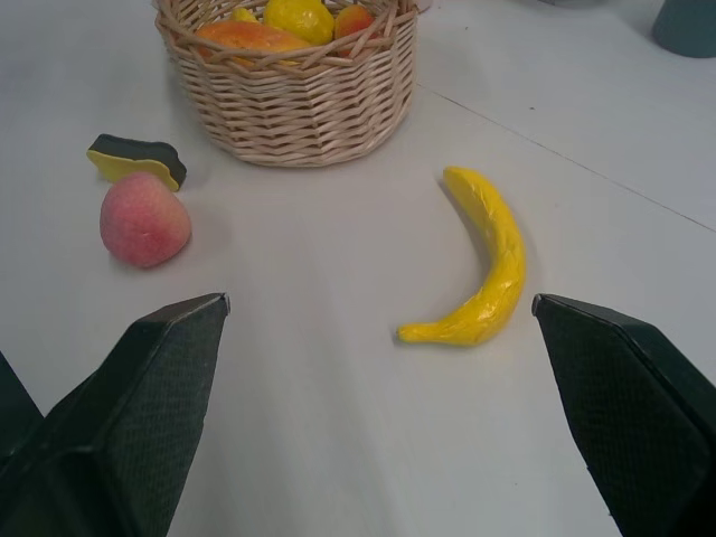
In terms of distance to the camera, between point (356, 408) and point (169, 376) the larger belongs to point (356, 408).
In terms of distance to the camera, between point (516, 92) and point (404, 203) the larger belongs to point (516, 92).
The segment joining point (404, 203) and point (516, 92) has a length of eighteen centimetres.
